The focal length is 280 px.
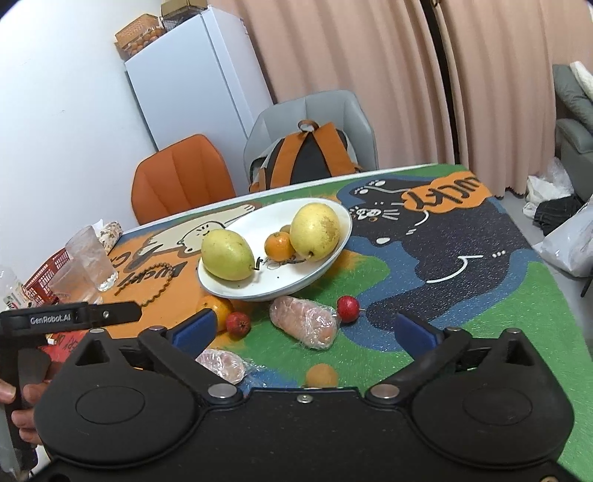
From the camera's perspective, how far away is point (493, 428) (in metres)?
0.036

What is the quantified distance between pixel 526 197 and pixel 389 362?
1.898 m

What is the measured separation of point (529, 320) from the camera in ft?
0.591

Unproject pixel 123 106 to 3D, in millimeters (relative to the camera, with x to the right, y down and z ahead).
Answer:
(-880, -669, 1008)

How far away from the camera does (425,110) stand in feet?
4.297

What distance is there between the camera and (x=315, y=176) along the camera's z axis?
2.554 ft

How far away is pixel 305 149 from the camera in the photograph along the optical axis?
821mm

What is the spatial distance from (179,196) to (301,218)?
1040 millimetres

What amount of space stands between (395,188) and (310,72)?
125.0cm

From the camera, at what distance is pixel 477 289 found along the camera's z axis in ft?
0.764

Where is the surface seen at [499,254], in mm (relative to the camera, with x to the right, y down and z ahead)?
(221, 11, 257)

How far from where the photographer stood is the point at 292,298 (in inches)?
10.77

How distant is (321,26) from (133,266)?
147.3cm

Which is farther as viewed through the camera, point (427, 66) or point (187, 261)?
point (427, 66)

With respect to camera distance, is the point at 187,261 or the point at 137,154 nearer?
the point at 187,261

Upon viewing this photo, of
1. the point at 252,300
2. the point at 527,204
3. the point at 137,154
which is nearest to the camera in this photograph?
the point at 252,300

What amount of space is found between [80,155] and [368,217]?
1122 mm

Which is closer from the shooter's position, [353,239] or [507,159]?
[353,239]

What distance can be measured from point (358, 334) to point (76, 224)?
1073mm

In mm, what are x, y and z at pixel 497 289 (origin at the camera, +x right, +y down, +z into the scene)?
(192, 45, 222)

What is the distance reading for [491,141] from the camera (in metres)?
1.308

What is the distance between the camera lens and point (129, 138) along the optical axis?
106.2 centimetres

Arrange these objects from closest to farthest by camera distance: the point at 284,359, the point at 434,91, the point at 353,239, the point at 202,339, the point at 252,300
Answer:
1. the point at 202,339
2. the point at 284,359
3. the point at 252,300
4. the point at 353,239
5. the point at 434,91
